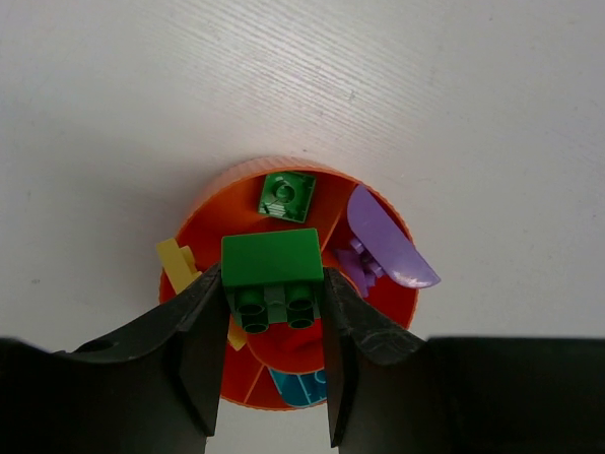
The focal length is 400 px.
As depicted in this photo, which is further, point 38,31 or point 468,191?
point 468,191

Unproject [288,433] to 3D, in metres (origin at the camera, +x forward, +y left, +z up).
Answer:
(0.367, 0.013, -0.191)

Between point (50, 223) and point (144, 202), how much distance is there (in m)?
0.067

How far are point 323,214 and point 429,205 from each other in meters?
0.129

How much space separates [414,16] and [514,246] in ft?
0.701

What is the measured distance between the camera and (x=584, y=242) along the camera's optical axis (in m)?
0.376

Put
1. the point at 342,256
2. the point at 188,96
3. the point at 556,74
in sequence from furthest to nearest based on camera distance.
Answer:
the point at 556,74 > the point at 188,96 > the point at 342,256

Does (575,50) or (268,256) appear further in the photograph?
(575,50)

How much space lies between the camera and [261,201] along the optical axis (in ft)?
0.860

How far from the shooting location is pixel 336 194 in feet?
0.758

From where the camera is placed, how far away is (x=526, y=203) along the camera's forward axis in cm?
35.1

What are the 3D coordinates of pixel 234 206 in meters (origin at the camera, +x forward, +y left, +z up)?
(0.270, 0.046, 0.014)

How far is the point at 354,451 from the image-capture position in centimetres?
7.6

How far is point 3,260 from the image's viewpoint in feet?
0.900

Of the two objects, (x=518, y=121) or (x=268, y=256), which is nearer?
(x=268, y=256)

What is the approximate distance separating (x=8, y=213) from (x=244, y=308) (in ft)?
0.765

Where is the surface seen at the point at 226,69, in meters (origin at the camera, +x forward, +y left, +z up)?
(0.271, 0.052, 0.108)

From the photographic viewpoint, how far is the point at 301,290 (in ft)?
0.409

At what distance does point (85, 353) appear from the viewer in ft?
0.215

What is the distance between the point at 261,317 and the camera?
135 millimetres

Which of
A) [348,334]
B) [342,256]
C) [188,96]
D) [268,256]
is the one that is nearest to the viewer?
[348,334]

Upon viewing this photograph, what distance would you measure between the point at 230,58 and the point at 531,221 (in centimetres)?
28.9

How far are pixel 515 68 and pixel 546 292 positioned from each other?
20.9 cm
